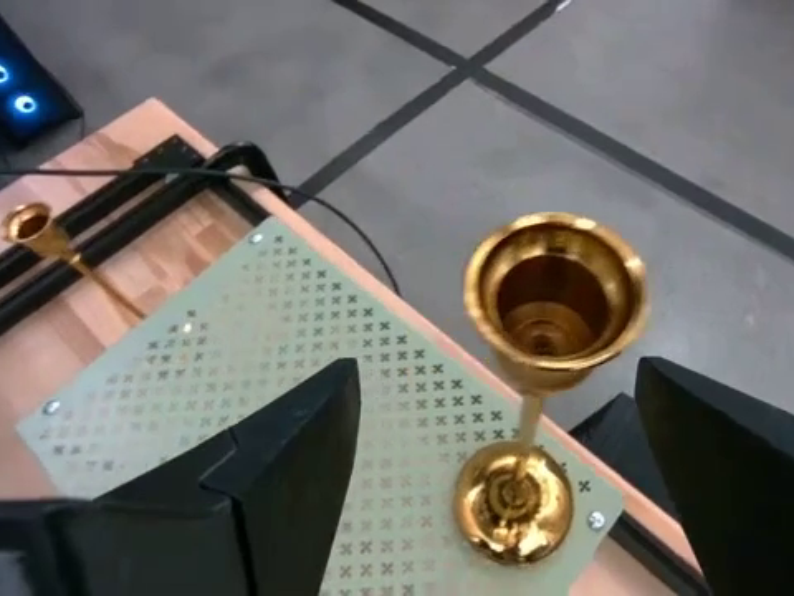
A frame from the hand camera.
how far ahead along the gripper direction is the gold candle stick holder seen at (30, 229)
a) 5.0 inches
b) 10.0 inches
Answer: b) 10.0 inches
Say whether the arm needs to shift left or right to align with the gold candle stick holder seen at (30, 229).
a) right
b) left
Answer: b) left
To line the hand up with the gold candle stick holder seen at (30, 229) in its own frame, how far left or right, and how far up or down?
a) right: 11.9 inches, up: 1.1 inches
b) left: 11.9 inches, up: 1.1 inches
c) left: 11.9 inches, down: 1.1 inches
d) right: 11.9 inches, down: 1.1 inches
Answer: c) left: 11.9 inches, down: 1.1 inches
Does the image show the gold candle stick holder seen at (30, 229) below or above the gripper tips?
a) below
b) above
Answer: b) above
